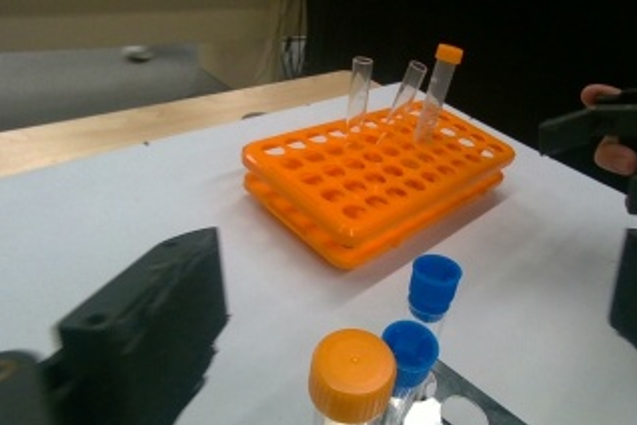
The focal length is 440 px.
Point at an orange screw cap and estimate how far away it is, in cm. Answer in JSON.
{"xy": [353, 363], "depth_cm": 10.2}
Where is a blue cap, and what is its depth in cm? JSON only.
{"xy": [435, 275], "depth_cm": 14.4}
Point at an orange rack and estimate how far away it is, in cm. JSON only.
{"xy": [355, 187], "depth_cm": 32.4}
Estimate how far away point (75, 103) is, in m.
1.674
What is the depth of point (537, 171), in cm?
51.8
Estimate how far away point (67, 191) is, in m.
0.320
